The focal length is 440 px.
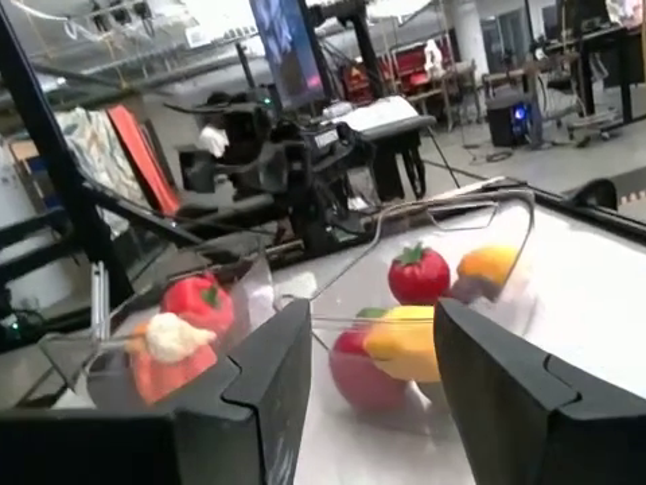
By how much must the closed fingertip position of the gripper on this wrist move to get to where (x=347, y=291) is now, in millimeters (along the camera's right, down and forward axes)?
(22, 48, 486)

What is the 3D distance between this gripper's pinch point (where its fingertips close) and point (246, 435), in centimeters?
5.9

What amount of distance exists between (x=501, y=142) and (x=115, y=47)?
387.7 centimetres

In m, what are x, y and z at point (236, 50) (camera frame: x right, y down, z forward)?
(-0.867, -1.919, 4.390)

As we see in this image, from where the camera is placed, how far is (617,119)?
13.009ft

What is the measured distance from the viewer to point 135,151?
11.880ft

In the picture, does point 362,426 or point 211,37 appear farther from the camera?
point 211,37

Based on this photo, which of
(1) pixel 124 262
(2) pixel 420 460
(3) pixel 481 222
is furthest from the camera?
(1) pixel 124 262

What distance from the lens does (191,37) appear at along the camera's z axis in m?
4.306

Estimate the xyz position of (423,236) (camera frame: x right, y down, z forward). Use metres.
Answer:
(0.165, -0.010, 0.716)

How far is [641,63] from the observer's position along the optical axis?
400.4 centimetres

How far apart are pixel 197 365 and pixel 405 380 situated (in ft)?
0.681

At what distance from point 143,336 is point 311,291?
0.930 feet

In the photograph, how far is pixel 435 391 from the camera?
1.064ft

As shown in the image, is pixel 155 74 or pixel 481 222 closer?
pixel 481 222

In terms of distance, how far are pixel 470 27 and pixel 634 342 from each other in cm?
484.7

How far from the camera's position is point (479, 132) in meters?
4.688

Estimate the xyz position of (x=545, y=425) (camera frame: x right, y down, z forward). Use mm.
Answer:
(30, 25, 58)

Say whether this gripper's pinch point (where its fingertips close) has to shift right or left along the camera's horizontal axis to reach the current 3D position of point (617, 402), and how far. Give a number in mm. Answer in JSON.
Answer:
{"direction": "right", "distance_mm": 28}

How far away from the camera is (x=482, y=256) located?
449 millimetres

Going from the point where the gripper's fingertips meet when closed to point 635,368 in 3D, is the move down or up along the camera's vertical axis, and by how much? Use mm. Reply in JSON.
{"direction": "down", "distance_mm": 75}

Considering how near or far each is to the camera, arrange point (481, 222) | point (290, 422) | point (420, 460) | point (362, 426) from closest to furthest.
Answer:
point (290, 422), point (420, 460), point (362, 426), point (481, 222)

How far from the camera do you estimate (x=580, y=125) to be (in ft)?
13.183

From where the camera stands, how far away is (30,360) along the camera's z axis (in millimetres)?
686

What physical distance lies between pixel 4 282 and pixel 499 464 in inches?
34.64

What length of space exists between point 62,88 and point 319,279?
14.397ft

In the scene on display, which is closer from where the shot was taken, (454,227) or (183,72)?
(454,227)
